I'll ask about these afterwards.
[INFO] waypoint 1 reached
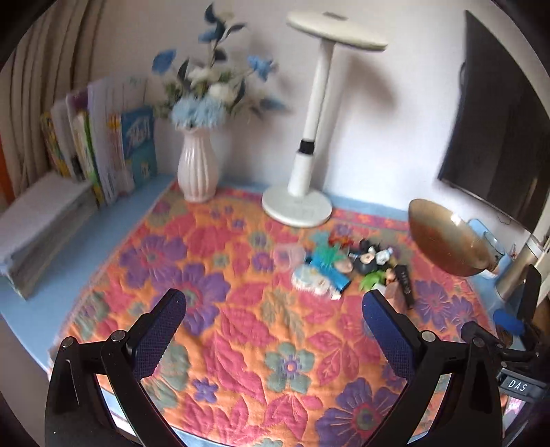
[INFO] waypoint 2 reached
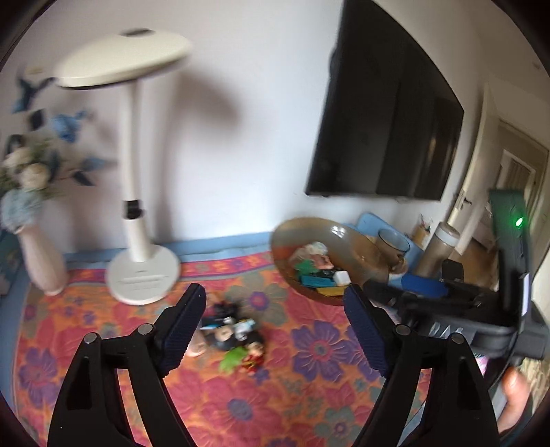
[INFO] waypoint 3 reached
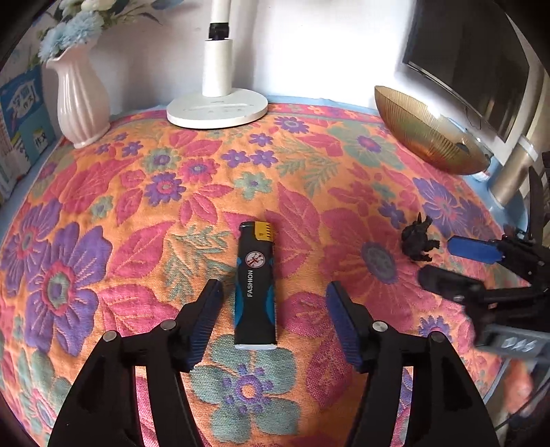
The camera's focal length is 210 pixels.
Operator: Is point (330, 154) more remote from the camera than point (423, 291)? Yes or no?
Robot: yes
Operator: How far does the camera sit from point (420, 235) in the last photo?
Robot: roughly 14.5 centimetres
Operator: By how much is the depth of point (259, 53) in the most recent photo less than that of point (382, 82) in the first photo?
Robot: 6.6 centimetres
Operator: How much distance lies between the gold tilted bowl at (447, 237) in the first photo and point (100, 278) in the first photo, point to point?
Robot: roughly 78.0 centimetres
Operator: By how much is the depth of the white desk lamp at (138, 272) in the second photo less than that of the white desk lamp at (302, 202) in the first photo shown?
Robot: 12.0 centimetres
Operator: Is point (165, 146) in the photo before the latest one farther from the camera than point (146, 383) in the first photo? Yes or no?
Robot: yes
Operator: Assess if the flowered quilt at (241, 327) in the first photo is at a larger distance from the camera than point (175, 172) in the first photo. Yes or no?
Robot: no
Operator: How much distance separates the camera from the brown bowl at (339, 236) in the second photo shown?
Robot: roughly 53.2 centimetres
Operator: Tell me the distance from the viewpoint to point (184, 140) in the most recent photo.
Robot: roughly 22.0 centimetres
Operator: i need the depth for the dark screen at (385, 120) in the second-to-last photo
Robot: roughly 43.0 centimetres
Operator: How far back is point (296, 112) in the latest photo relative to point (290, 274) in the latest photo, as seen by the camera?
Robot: roughly 16.9 centimetres
